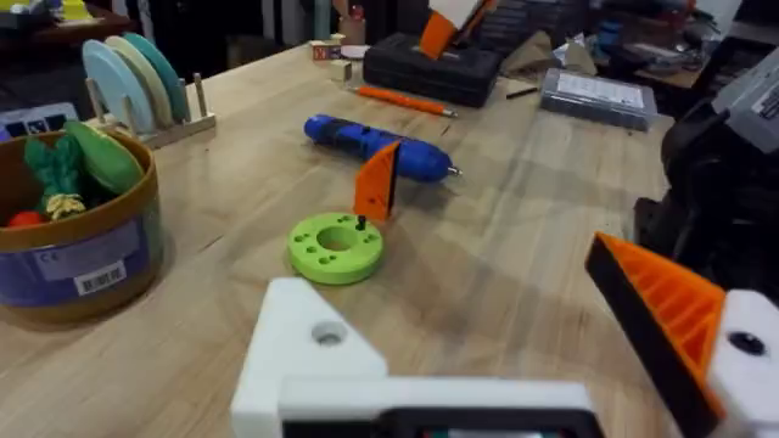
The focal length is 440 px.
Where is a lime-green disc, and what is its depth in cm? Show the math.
Location: (334, 251)
Endpoints: (287, 248), (382, 248)
Size in the image = 382 − 287 = 95 px
True size ≈ 8.6 cm
Distance = focal length × true size ÷ size in the image = 440 × 8.6 ÷ 95 = 39.8 cm
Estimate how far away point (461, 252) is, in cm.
45.1
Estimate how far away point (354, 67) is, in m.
0.898
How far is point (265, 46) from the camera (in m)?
2.637
